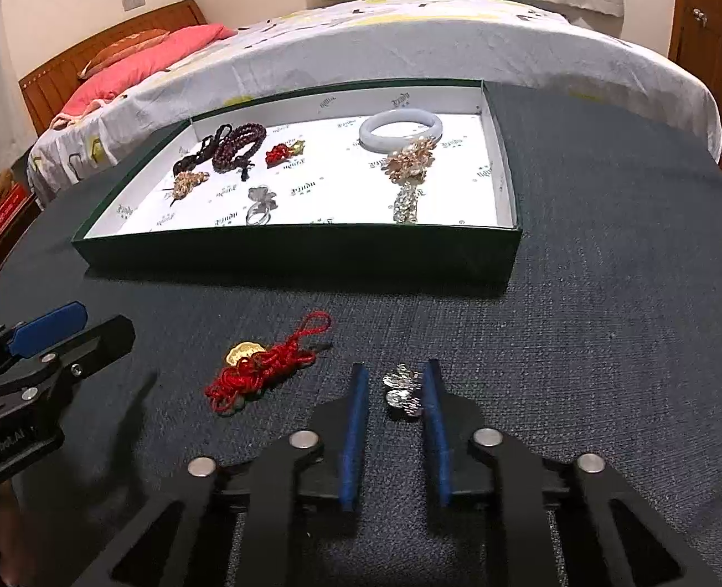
Euclidean the bed at (446, 46)–the silver flower brooch at (403, 390)	467 millimeters
Euclidean the dark cloth at (640, 307)–the spot at pixel (576, 382)	60 millimeters
Euclidean the spot at pixel (335, 237)–the spot at pixel (515, 352)	91 millimeters
Euclidean the spot at pixel (166, 202)–the spot at pixel (243, 262)	159 millimeters
Euclidean the spot at pixel (251, 24)–the spot at pixel (313, 576)	2343 millimeters
the bed at (446, 46) distance from viewpoint	373 millimeters
depth reading for the dark cloth at (640, 307)	126 millimeters
camera proximity the spot at pixel (166, 202) vs the spot at pixel (515, 352)	the spot at pixel (515, 352)
